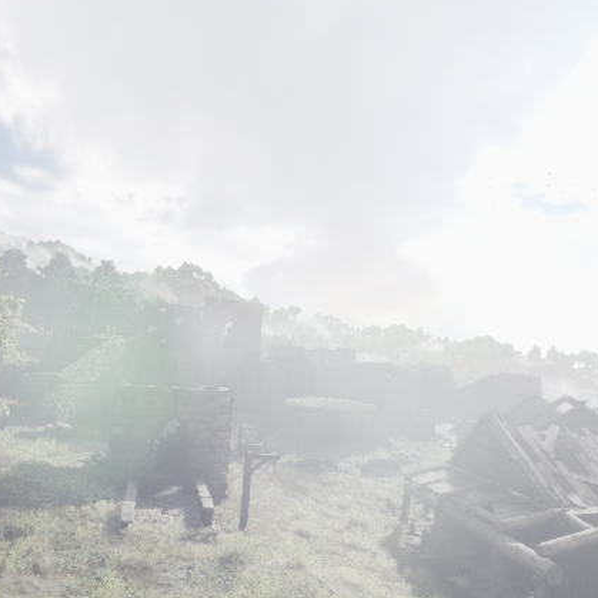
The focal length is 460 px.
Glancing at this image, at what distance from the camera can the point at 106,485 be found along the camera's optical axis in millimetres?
21182

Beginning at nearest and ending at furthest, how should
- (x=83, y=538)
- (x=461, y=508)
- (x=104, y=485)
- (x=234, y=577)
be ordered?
(x=234, y=577) → (x=83, y=538) → (x=461, y=508) → (x=104, y=485)

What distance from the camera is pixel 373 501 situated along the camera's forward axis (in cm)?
2751

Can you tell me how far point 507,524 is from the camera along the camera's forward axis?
53.5 feet

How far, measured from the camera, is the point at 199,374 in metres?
43.5

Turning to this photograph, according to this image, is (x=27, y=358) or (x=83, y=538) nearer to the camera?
(x=83, y=538)

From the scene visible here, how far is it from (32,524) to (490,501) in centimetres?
1743

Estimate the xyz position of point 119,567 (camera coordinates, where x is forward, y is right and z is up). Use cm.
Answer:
(1383, -567, -852)

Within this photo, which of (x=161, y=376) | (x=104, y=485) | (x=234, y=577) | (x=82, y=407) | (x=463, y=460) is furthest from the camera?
(x=161, y=376)

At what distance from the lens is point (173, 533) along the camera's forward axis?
16.3m

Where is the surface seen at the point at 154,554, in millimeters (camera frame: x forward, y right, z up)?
(14522, -4760, -8489)

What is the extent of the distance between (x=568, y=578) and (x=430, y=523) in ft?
31.3

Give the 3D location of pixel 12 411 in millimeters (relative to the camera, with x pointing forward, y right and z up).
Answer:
(33050, -21502, -8636)

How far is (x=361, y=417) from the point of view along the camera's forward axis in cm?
3897

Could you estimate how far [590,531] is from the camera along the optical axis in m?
14.4

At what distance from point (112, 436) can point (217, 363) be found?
22381 mm

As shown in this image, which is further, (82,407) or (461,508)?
(82,407)

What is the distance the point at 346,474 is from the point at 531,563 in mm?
17765

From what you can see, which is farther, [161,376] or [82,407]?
[161,376]

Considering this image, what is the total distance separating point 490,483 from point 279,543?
9.77 m

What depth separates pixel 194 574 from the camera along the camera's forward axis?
14.0 metres

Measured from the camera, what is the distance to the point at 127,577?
13248 mm

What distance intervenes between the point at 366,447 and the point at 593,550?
2190 centimetres
